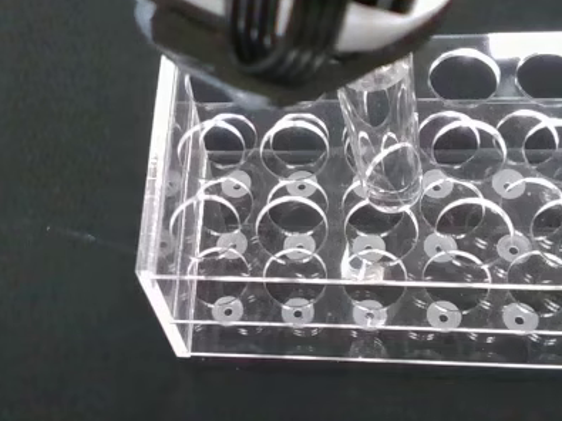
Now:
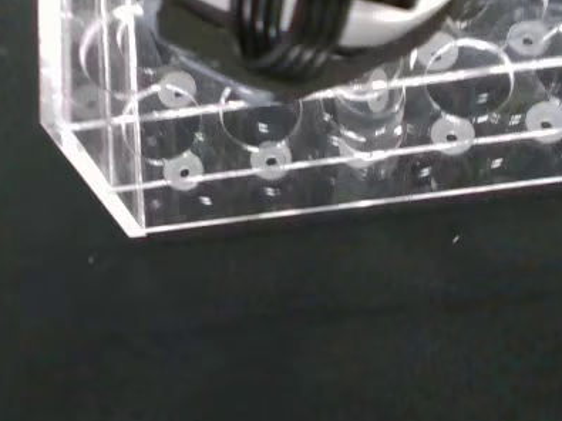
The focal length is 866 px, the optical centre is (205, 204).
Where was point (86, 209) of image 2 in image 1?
[140, 330]
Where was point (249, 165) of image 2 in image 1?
[280, 317]
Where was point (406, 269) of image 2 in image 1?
out of view
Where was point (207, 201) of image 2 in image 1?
[243, 332]
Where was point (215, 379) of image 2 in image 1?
out of view
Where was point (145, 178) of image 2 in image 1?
[194, 310]
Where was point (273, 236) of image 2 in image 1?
[296, 376]
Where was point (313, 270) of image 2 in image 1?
[326, 410]
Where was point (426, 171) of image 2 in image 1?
[430, 338]
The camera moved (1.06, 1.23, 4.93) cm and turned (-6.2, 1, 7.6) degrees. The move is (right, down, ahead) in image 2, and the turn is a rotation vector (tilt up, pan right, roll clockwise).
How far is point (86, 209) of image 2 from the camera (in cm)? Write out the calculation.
Same point in image 1: (140, 330)
Lens distortion: small
With the camera's turn undone = (140, 330) rotated by (6.2, -1, -7.6) degrees = (136, 244)
Shift in x = 136 - 86 = 50 px
Pixels from centre = 136 - 205 = -69 px
Depth = (focal length * move right - pixels from centre * move ahead) / shift = (866 * 1.06 - (-69) * 4.93) / 50 = (917.96 - (-340.17)) / 50 = 1258.13 / 50 = 25.2 cm
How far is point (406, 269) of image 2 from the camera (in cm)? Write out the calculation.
Same point in image 1: out of view, so can't triangulate
Depth ≈ 23.1 cm
